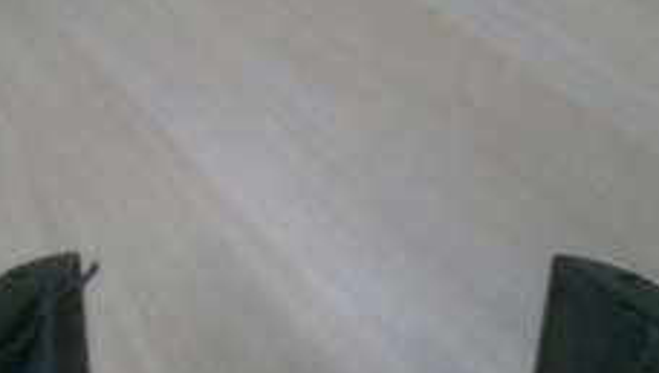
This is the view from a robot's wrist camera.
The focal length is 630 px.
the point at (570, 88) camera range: 166 mm.
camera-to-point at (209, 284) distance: 140 mm.
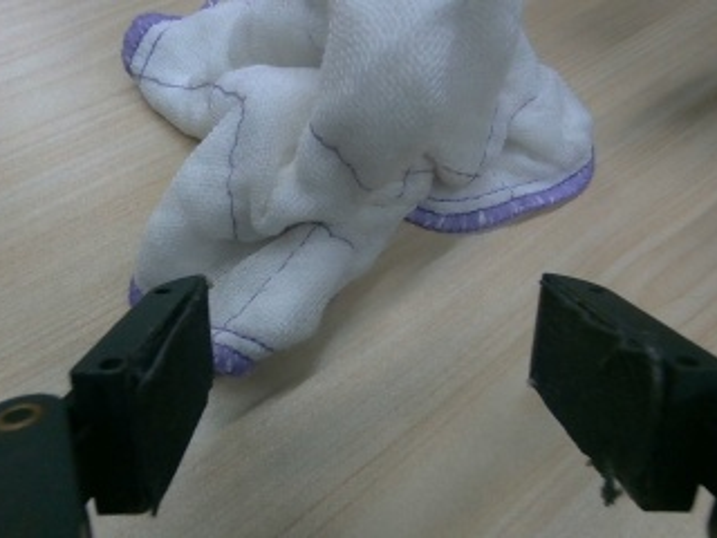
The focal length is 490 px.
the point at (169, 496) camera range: 109 mm.
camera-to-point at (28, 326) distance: 124 mm.
